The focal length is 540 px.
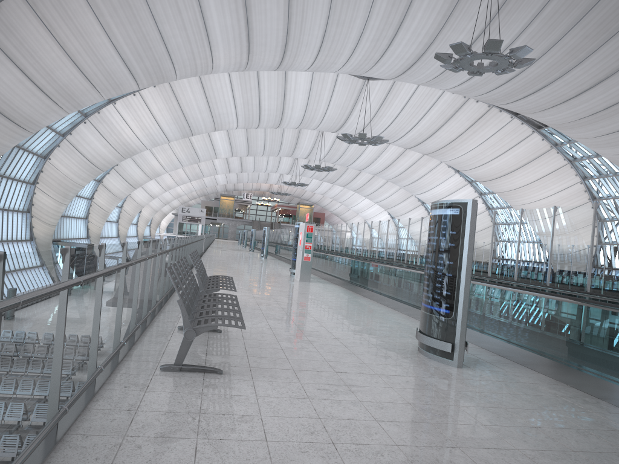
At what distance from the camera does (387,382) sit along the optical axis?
16.4 feet

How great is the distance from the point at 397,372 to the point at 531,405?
1.30 m

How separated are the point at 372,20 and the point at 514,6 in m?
6.71

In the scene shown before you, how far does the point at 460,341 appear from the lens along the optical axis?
19.5ft

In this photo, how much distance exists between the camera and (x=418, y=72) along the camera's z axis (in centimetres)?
3189

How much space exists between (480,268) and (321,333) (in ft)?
16.5

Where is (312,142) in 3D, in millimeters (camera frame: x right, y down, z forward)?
(320, -10490, 63071)

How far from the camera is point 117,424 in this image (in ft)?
10.8

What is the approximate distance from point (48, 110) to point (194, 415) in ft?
92.0

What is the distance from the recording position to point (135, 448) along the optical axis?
2965 mm

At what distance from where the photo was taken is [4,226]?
3808 cm

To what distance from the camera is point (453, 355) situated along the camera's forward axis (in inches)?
235

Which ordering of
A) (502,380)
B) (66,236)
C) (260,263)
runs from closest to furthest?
(502,380) → (260,263) → (66,236)

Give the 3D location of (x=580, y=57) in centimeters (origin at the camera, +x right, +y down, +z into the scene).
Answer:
(1414, -910, 2796)

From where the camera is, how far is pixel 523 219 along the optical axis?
968 cm

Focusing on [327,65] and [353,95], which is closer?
[327,65]

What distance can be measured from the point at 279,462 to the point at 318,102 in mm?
43027

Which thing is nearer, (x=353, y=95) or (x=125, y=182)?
(x=353, y=95)

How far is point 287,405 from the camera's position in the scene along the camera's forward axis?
4.01 m

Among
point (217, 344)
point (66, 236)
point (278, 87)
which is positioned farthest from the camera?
point (66, 236)

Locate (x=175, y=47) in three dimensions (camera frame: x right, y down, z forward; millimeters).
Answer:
(-6683, -9176, 26635)

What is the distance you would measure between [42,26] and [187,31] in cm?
629

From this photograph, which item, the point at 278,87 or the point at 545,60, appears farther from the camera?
the point at 278,87
